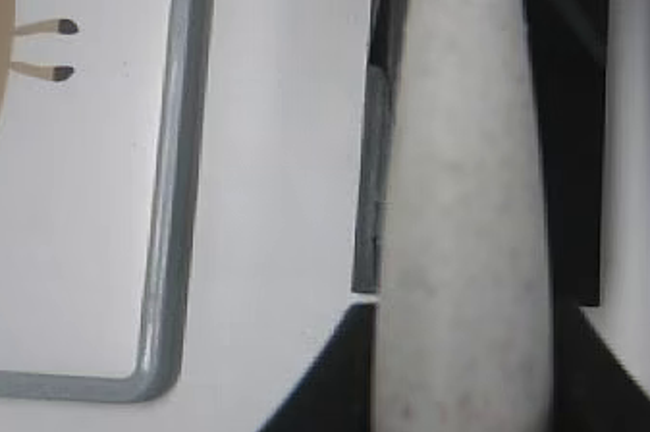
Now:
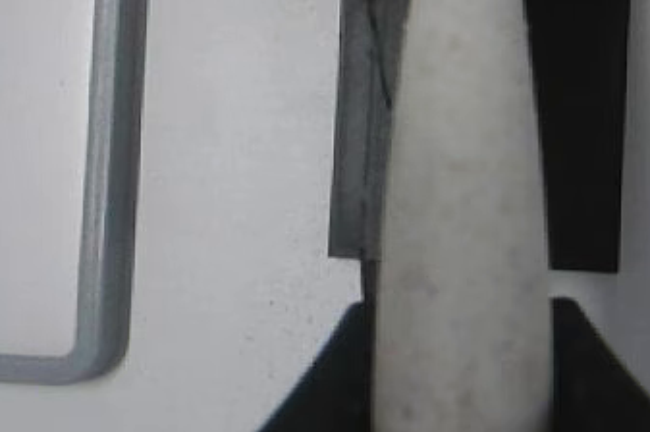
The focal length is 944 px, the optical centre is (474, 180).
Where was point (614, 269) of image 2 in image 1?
[596, 303]
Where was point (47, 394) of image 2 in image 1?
[108, 412]
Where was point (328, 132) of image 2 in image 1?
[355, 185]
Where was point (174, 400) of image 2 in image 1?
[217, 417]
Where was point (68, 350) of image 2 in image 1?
[130, 372]
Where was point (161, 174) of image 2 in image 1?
[212, 221]
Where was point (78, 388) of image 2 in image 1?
[135, 409]
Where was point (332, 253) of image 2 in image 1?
[355, 289]
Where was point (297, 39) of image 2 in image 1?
[331, 108]
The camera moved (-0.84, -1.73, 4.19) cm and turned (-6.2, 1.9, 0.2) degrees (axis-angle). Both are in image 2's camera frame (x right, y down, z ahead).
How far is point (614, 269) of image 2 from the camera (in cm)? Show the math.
In image 1: (596, 303)
Lens distortion: small
Corrected for the turn = (596, 303) rotated by (6.2, -1.9, -0.2) degrees = (564, 200)
Parallax in y = 200 − 269 = -69 px
Pixels from centre = 200 − 180 = 20 px
Depth = (focal length × move down − pixels from centre × move ahead) / parallax = (944 × (-1.73) − 20 × 4.19) / (-69) = (-1633.12 − 83.8) / (-69) = -1716.92 / (-69) = 24.9 cm
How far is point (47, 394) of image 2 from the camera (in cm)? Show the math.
In image 1: (108, 412)
Lens distortion: small
Corrected for the turn = (108, 412) rotated by (6.2, -1.9, -0.2) degrees = (80, 310)
Parallax in y = 310 − 394 = -84 px
Pixels from centre = 310 − 180 = 130 px
Depth = (focal length × move down − pixels from centre × move ahead) / parallax = (944 × (-1.73) − 130 × 4.19) / (-84) = (-1633.12 − 544.7) / (-84) = -2177.82 / (-84) = 25.9 cm
